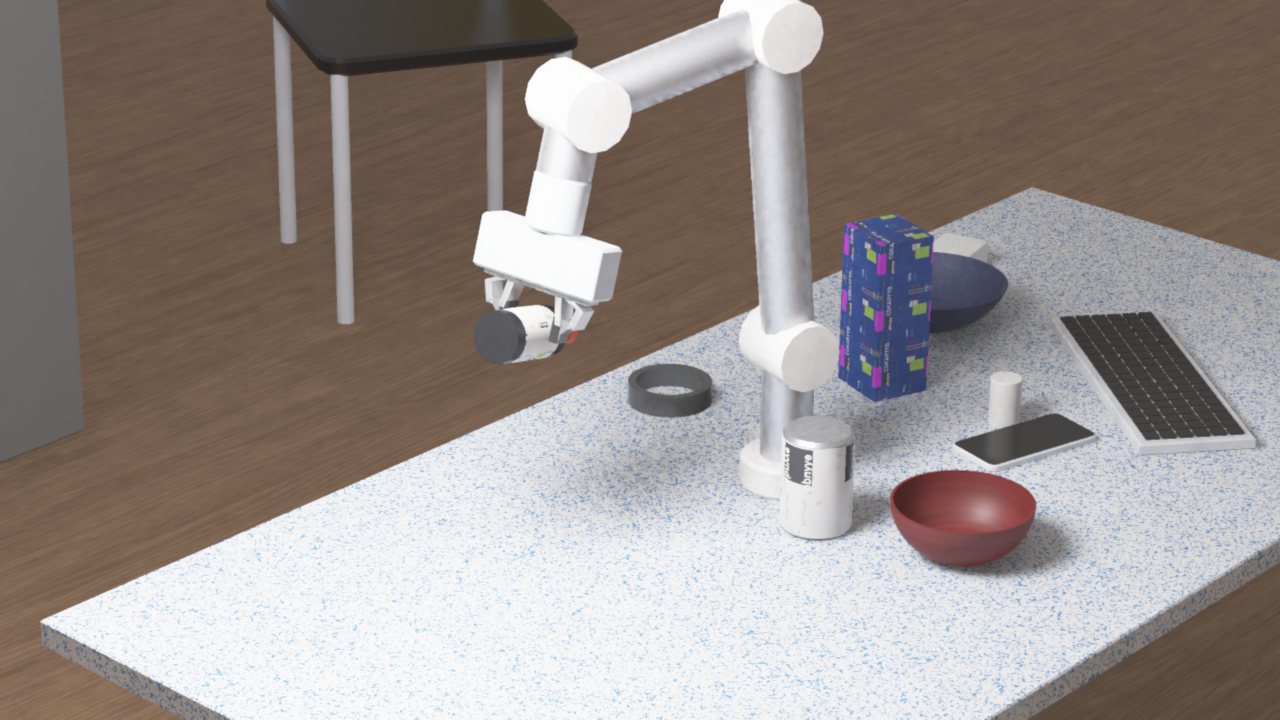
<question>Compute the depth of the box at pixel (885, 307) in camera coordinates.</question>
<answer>~11.9 feet.</answer>
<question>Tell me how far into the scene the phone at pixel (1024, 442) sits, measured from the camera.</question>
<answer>~11.7 feet.</answer>
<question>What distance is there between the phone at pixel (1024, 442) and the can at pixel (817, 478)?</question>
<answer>~1.1 feet.</answer>
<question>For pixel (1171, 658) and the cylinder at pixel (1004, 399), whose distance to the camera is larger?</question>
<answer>Pixel (1171, 658).</answer>
